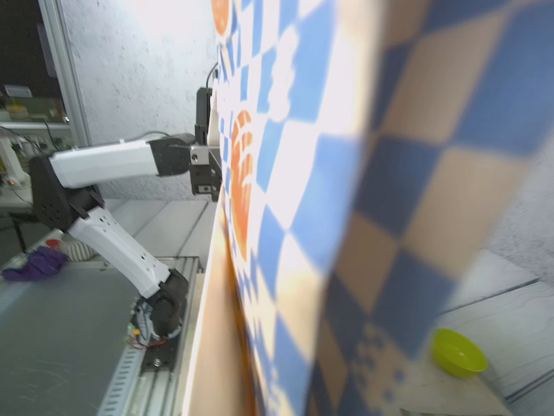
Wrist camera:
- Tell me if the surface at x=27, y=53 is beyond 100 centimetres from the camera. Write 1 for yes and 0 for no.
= 0
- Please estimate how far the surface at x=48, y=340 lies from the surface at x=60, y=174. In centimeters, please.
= 37.5
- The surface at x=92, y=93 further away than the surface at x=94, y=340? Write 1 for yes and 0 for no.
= 1
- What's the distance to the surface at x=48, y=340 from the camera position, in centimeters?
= 47.6
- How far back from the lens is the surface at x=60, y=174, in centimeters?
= 36.9
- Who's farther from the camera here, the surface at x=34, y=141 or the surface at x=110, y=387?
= surface at x=34, y=141
